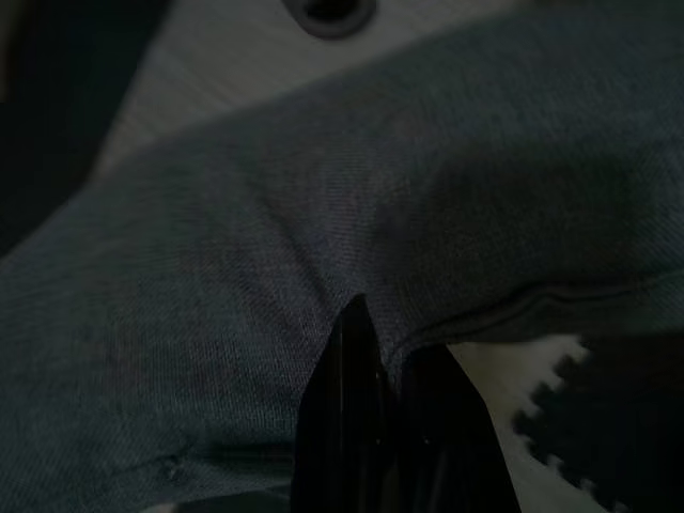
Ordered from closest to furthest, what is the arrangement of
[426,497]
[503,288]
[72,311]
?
[426,497] → [503,288] → [72,311]

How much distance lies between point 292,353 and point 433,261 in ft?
0.13

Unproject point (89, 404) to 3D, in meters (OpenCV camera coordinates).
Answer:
(-0.064, 0.039, 0.110)

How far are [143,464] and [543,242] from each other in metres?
0.11

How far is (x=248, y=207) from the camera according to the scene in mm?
124

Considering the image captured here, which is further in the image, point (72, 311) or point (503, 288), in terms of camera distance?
point (72, 311)

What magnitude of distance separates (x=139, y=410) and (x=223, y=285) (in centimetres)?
3.6

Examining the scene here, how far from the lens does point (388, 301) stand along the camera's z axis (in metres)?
0.09

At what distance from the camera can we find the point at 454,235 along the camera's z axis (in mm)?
95

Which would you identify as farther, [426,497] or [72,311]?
[72,311]

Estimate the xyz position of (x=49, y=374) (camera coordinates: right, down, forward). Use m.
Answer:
(-0.078, 0.033, 0.115)

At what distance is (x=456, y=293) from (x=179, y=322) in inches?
2.76

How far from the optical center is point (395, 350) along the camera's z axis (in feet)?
0.25

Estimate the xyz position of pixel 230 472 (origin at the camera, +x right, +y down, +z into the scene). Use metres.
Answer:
(-0.026, 0.052, 0.101)

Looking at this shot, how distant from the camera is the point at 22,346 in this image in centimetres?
12.0

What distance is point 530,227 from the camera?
94 mm

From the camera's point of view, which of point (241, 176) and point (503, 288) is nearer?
point (503, 288)

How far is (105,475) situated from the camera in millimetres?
105

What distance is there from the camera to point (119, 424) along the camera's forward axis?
106 mm

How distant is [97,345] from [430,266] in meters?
0.09

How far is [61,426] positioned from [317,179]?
0.09m

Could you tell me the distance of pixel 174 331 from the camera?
111 millimetres

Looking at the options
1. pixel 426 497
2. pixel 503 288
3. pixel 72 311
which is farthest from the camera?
pixel 72 311
